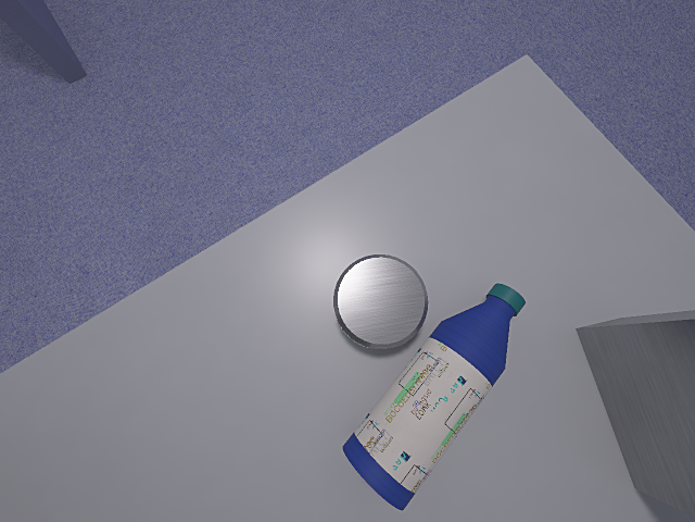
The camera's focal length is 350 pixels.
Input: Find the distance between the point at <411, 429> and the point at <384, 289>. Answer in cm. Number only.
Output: 11.2
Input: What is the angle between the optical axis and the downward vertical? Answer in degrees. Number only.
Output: 14
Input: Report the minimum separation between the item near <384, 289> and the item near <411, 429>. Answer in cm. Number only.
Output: 1.0
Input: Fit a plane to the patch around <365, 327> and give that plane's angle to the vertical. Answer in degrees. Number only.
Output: 90
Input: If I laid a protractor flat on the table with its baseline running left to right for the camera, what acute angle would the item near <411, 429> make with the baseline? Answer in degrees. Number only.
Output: 49
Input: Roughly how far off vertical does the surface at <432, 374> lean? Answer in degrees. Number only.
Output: 58
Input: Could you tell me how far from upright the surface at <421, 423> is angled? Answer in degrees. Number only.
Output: 85
